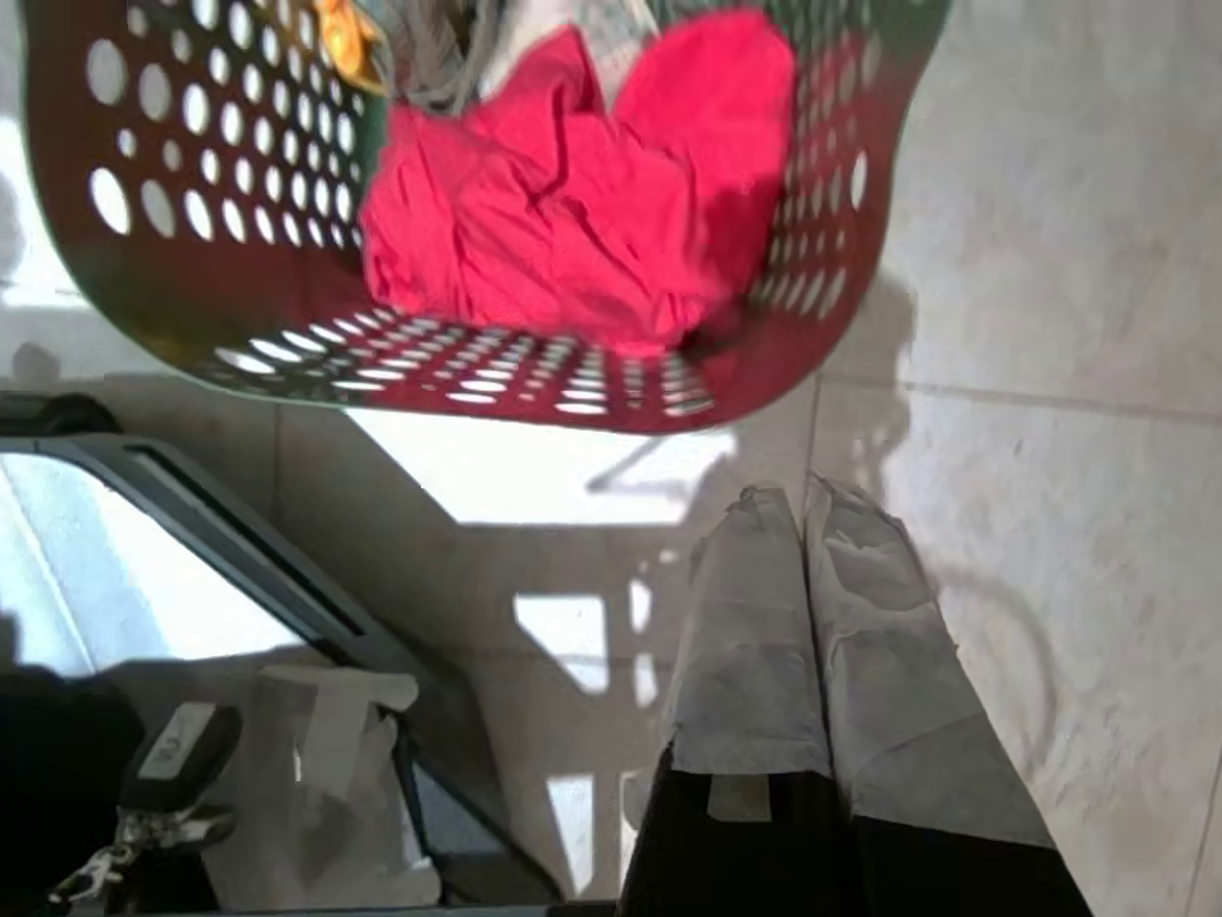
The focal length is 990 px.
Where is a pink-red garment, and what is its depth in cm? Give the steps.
Location: (568, 218)
Endpoints: (391, 125), (776, 199)
Size in the image = sqrt((776 - 391)^2 + (199 - 125)^2) = 392 px
True size: about 19.7 cm
Depth = focal length * true size / size in the image = 990 * 19.7 / 392 = 49.8 cm
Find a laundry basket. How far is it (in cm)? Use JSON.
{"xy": [202, 131], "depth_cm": 38.7}
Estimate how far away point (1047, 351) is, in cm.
65.4
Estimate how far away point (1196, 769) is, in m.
0.730
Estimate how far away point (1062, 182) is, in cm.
63.2
